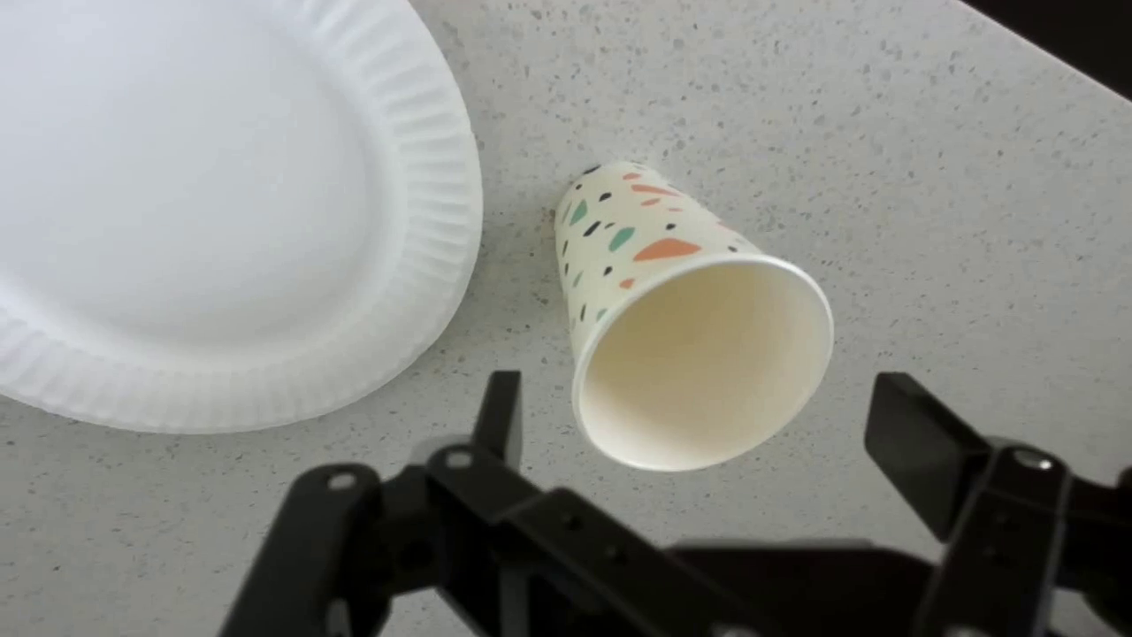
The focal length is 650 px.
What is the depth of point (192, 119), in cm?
21.9
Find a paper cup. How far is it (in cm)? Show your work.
Location: (701, 317)
Edge pixels: (591, 439), (731, 230)
Span in pixels = √((731 - 591)² + (439 - 230)²) = 252 px
Physical span ≈ 7.9 cm
Distance = focal length · physical span / span in pixels = 650 · 7.9 / 252 = 20.4 cm
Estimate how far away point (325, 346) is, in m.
0.275
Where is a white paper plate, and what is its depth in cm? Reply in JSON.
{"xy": [241, 197], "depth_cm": 23.8}
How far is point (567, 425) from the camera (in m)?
0.353
